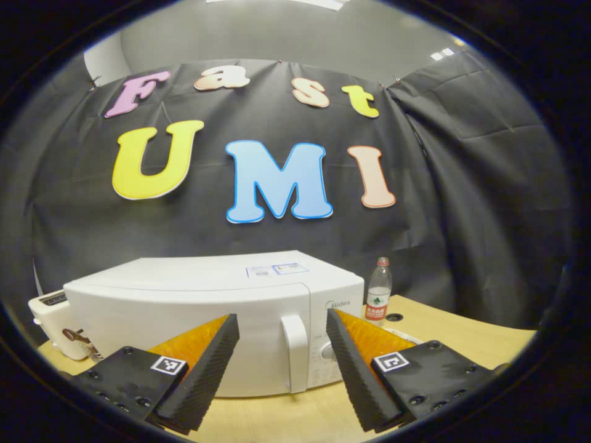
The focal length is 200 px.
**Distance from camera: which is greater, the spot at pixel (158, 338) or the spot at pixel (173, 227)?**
the spot at pixel (173, 227)

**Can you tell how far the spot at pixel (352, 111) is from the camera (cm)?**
approximately 87.7cm

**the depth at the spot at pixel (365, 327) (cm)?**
approximately 10.9cm

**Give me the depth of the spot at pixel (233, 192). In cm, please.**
approximately 61.2cm

